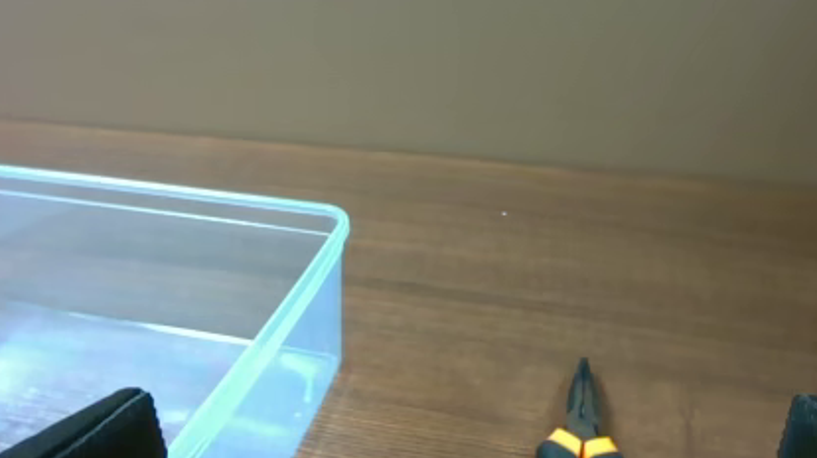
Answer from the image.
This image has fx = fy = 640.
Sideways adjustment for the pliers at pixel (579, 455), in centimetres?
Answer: 5.0 to the right
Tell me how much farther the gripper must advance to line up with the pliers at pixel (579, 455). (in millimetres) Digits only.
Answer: 156
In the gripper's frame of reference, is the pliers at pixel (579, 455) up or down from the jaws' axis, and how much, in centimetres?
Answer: 17.4 down
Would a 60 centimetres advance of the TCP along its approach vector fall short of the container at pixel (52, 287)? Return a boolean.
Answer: false
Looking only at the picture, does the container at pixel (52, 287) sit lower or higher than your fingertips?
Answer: higher
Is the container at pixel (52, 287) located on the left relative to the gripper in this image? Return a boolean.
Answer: true
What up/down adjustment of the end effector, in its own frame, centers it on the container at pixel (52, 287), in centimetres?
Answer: 14.9 down
